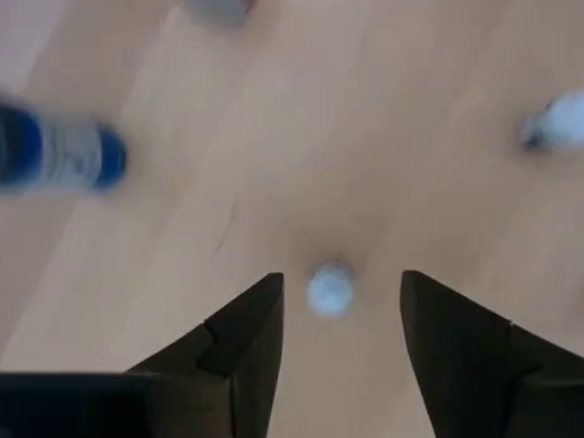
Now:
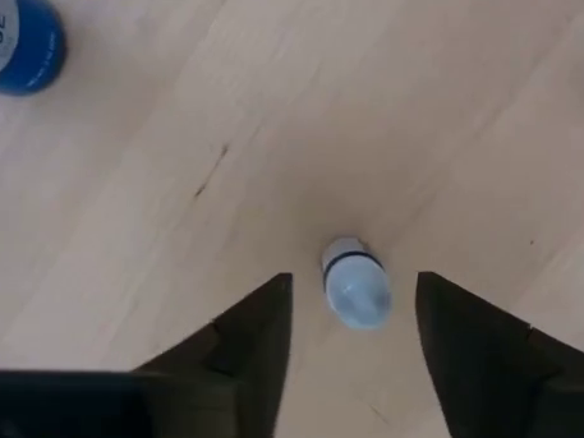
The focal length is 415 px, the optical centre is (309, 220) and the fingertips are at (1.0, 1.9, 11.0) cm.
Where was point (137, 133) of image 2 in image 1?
[176, 205]
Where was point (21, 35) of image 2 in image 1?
[103, 159]
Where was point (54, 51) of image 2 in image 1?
[120, 163]
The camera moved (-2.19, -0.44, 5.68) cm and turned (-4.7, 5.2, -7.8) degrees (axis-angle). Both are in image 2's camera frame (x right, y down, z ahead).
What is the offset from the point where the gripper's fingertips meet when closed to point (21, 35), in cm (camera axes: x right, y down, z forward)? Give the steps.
Same point in image 1: (103, 159)
Lens distortion: small
With the camera's turn undone = (103, 159) rotated by (4.7, -5.2, 7.8) degrees = (63, 87)
Shift in y = 87 - 35 = 52 px
Pixels from centre = 87 - 220 = -133 px
Depth = (focal length · move down - pixels from centre · move ahead) / shift = (415 · (-0.44) - (-133) · 5.68) / 52 = (-182.6 - (-755.44)) / 52 = 572.84 / 52 = 11.0 cm
Right of the camera = (x - centre x) · depth / focal length = (21 - 309) · 11.0 / 415 = -7.6 cm
Down from the camera = (y - centre y) · depth / focal length = (35 - 220) · 11.0 / 415 = -4.9 cm
From the fingertips = (right, down, depth) - fingertips = (-7.6, -4.9, 11.0) - (1.0, 1.9, 11.0) = (-8.6, -6.8, 0.0) cm
Would the fingertips close on that exact spot? no
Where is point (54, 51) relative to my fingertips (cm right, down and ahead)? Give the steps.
Same point in image 1: (120, 163)
Lens distortion: small
With the camera's turn undone = (120, 163) rotated by (4.7, -5.2, 7.8) degrees = (81, 95)
Shift in y = 95 - 51 = 44 px
Pixels from centre = 95 - 220 = -125 px
Depth = (focal length · move down - pixels from centre · move ahead) / shift = (415 · (-0.44) - (-125) · 5.68) / 44 = (-182.6 - (-710)) / 44 = 527.4 / 44 = 12.0 cm
Right of the camera ≈ -7.5 cm
Down from the camera ≈ -5.0 cm
From the fingertips = (right, down, depth) - fingertips = (-7.5, -5.0, 12.0) - (1.0, 1.9, 11.0) = (-8.5, -6.9, 1.0) cm
Would the fingertips close on that exact spot? no
